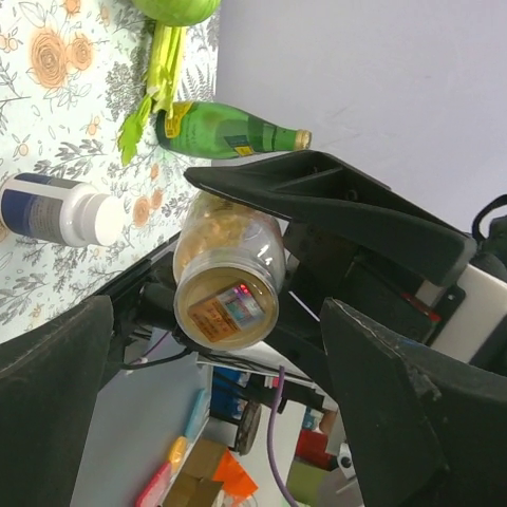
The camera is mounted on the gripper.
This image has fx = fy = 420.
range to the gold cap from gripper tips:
14.7 in
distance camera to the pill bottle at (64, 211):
11.6 in
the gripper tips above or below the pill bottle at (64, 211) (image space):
below
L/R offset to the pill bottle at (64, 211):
4.3 in left
